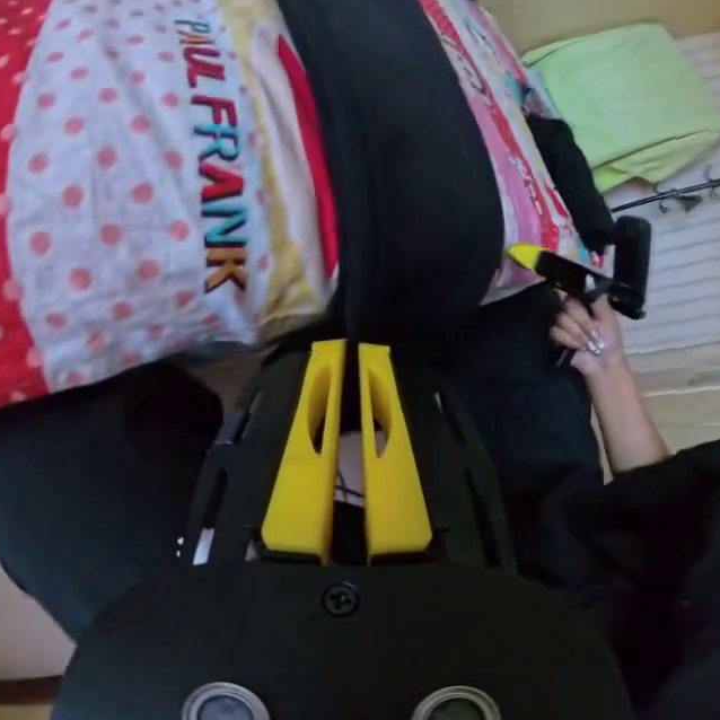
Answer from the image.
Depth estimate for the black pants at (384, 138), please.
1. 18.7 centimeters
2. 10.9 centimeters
1. 18.7 centimeters
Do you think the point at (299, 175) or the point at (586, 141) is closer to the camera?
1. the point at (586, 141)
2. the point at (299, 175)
2. the point at (299, 175)
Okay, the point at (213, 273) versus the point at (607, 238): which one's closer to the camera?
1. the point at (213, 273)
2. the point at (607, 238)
1. the point at (213, 273)
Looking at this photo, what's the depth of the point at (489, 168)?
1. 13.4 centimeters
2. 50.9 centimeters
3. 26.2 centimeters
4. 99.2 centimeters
3. 26.2 centimeters
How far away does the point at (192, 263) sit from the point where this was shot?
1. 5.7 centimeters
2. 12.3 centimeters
2. 12.3 centimeters
